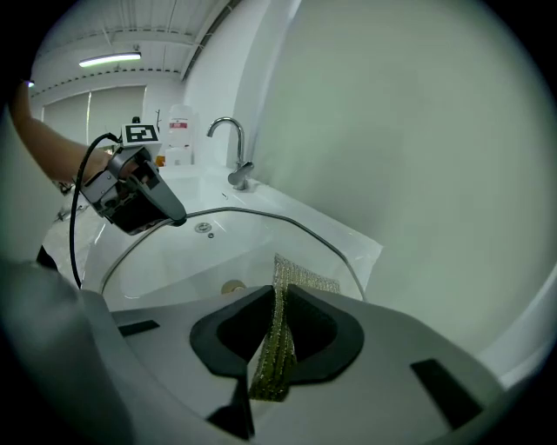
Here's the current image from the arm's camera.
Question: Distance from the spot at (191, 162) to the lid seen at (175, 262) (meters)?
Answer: 1.467 m

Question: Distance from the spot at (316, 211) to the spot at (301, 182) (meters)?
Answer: 0.230 m

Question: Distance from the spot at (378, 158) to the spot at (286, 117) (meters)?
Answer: 0.442 m

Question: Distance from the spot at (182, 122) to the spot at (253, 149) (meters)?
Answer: 1.146 m

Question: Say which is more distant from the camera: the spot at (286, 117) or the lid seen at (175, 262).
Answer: the spot at (286, 117)

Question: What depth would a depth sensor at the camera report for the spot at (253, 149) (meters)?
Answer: 0.718 m

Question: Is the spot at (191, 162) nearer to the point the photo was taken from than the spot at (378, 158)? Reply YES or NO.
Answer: NO

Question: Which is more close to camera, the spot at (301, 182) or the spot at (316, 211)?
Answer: the spot at (316, 211)

